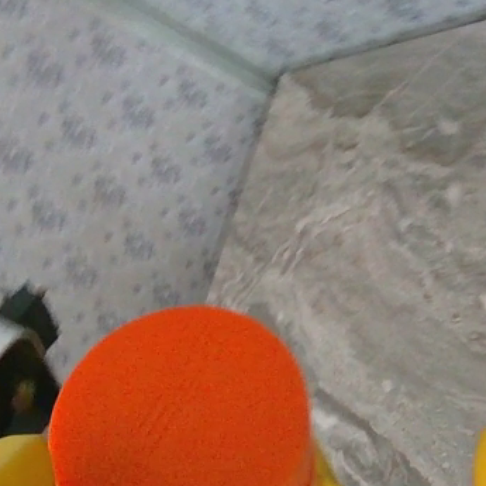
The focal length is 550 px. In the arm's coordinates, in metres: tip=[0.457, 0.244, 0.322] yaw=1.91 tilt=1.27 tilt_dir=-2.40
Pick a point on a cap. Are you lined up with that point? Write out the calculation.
Cap: pixel (182, 435)
Where the gripper would land if it went straight down: (275, 459)
Error right in the image ≈ -0.013 m
Error up in the image ≈ 0.006 m
Image right, in the arm's axes = (cos(yaw), sin(yaw)) = (cos(1.91), sin(1.91)) = (-0.333, 0.943)
Image up, in the arm's axes = (-sin(yaw), cos(yaw)) = (-0.943, -0.333)
Move = error right × image right + error up × image up = -0.013 × (-0.333, 0.943) + 0.006 × (-0.943, -0.333) = (-0.001, -0.014) m
Target = tip + move = (0.457, 0.244) + (-0.001, -0.014) = (0.456, 0.230) m
Distance to move = √((-0.001)² + (-0.014)²) = 0.014 m
Lined up (within 0.02 m)? 0.014 < 0.02, so yes
